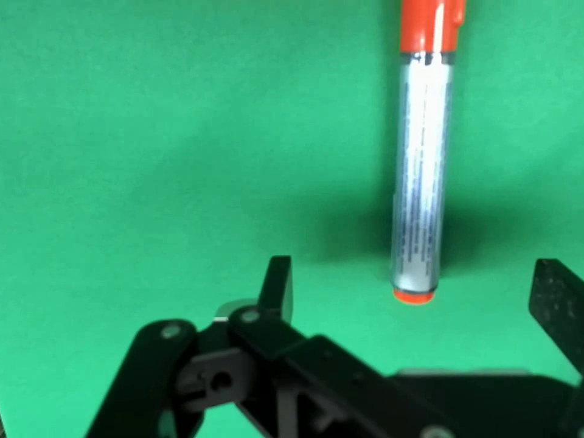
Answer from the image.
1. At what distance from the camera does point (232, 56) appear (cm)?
15.7
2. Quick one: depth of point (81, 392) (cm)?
22.4
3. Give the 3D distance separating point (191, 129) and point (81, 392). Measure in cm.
14.3
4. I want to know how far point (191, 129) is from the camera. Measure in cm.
16.9
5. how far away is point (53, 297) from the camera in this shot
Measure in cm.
20.4
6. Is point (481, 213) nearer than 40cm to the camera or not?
yes
